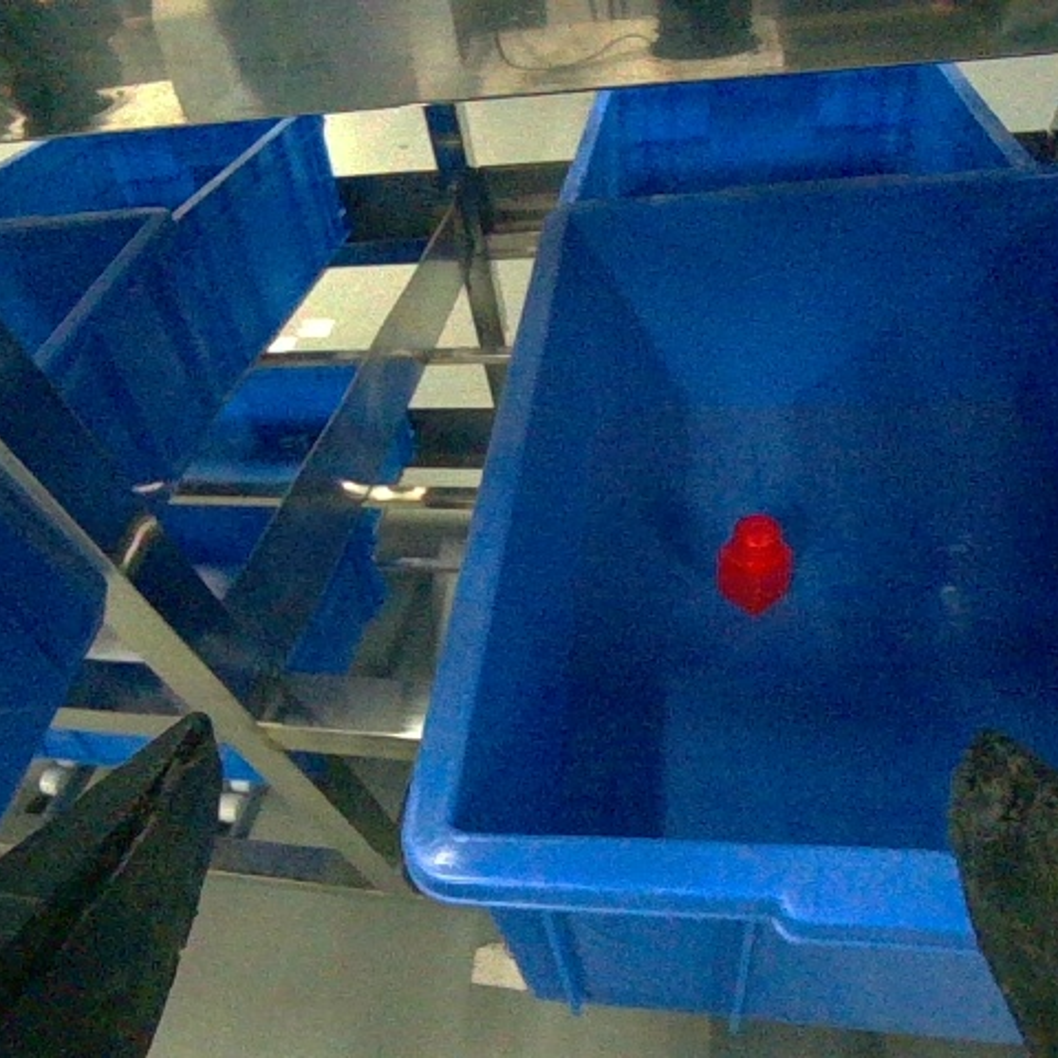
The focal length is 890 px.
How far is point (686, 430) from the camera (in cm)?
66.9
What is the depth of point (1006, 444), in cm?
61.1
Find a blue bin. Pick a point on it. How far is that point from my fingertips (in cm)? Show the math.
Where the fingertips would meet: at (584, 745), depth ≈ 10.1 cm
Blue bin: at (898, 120), depth ≈ 88.4 cm
Forward = object depth − fingertip depth = 88.4 − 10.1 = 78.3 cm
Right of the fingertips ≈ 38.7 cm
Down from the fingertips ≈ -45.4 cm
Total distance = √(forward² + right² + down²) = √(78.3² + 38.7² + (-45.4)²) = 98.4 cm
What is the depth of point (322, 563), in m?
0.650
